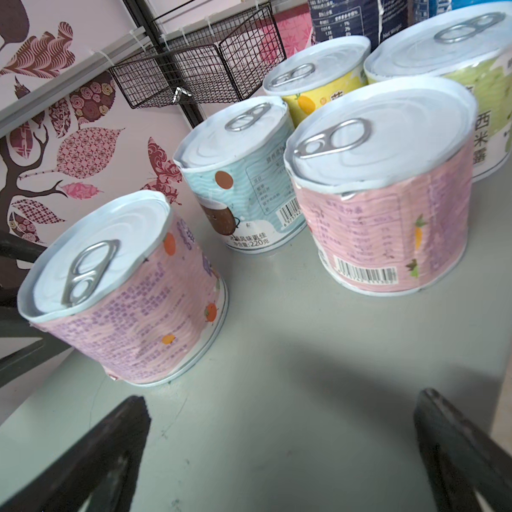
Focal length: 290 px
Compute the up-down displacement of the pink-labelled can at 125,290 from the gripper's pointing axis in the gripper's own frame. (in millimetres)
Nudge it 21 mm up.
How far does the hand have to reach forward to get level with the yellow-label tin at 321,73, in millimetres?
Roughly 148 mm.
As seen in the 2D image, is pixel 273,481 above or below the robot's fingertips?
In the 2D image, pixel 273,481 is below the robot's fingertips.
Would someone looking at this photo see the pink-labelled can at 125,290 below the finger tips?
No.
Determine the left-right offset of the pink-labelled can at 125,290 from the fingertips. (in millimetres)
For the pink-labelled can at 125,290: 59 mm to the left.
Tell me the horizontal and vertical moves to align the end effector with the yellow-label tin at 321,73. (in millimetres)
The move is 30 mm to the right and 95 mm up.
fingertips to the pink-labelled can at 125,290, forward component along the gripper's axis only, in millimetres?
32 mm more.
